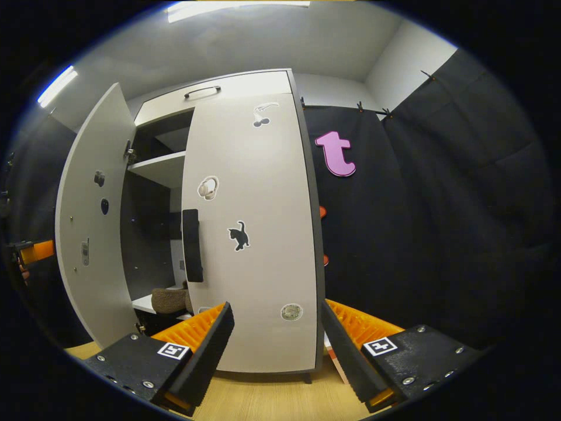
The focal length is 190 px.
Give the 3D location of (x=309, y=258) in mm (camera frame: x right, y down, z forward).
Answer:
(54, 99, 331)

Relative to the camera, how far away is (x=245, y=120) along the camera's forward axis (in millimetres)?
386

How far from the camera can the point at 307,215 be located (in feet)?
1.130

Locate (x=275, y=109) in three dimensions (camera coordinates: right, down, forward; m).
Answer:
(-0.009, -0.276, 0.391)

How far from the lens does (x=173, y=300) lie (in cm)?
33.6

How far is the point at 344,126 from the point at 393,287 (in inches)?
38.08

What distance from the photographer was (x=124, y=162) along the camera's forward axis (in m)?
0.393

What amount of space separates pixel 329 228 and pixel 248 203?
0.517 meters

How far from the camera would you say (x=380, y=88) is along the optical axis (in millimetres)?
1323

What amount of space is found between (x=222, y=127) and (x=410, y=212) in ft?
2.826

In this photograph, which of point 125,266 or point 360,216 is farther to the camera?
point 360,216

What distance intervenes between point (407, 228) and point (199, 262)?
2.836ft

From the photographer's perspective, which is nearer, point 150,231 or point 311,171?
point 311,171

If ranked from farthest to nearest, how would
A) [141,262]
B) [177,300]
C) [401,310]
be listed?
[401,310] → [141,262] → [177,300]

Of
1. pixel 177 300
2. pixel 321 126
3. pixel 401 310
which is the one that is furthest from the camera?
pixel 321 126

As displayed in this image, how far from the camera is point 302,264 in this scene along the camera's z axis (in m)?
0.329

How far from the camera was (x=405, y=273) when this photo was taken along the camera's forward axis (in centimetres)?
68.3

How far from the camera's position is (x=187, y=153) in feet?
1.233

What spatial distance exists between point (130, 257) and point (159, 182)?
1.100ft

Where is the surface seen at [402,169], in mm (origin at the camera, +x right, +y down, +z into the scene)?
(625, -242, 788)

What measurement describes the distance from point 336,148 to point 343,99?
1113mm

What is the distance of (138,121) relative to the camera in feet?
1.385

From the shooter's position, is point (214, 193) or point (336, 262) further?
point (336, 262)
